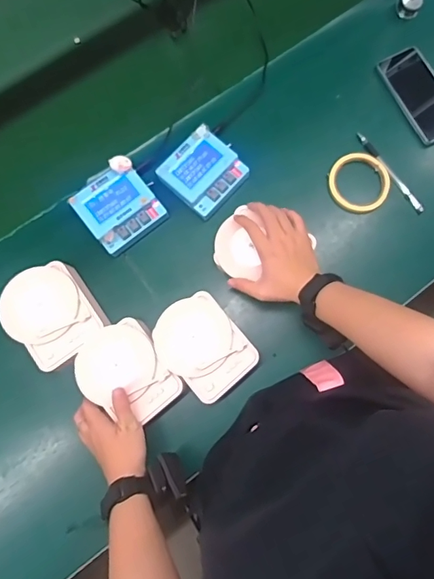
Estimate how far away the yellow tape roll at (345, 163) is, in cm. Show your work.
Edges: (327, 183), (391, 183)
Real size across the line of sight: about 10.0 cm
Apparent size = 391 - 327 = 64 px
Focal length: about 440 px
Distance = focal length * real size / apparent size = 440 * 10.0 / 64 = 68.8 cm
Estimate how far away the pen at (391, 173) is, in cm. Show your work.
Edges: (357, 133), (422, 212)
Real size across the line of sight: about 16.2 cm
Apparent size = sqrt((422 - 357)^2 + (212 - 133)^2) = 102 px
Distance = focal length * real size / apparent size = 440 * 16.2 / 102 = 69.9 cm
